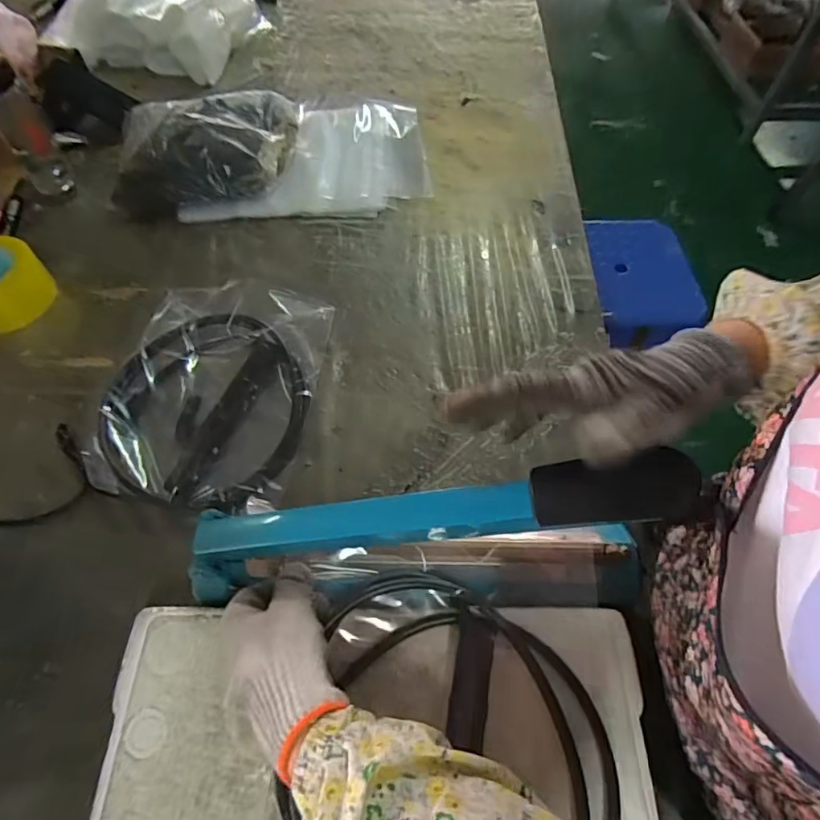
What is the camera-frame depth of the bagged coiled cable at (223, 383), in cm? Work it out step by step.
Edges: (243, 281), (179, 507)
Actual span across the line of sight ~ 27.3 cm
Span in the image = sqrt((243 - 179)**2 + (507 - 281)**2) = 235 px
Focal length ~ 510 px
Distance = focal length * actual span / span in the image = 510 * 27.3 / 235 = 59.2 cm
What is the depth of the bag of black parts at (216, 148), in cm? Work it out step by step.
Edges: (119, 166), (294, 142)
Actual span across the line of sight ~ 27.3 cm
Span in the image = sqrt((294 - 119)**2 + (166 - 142)**2) = 177 px
Distance = focal length * actual span / span in the image = 510 * 27.3 / 177 = 78.7 cm
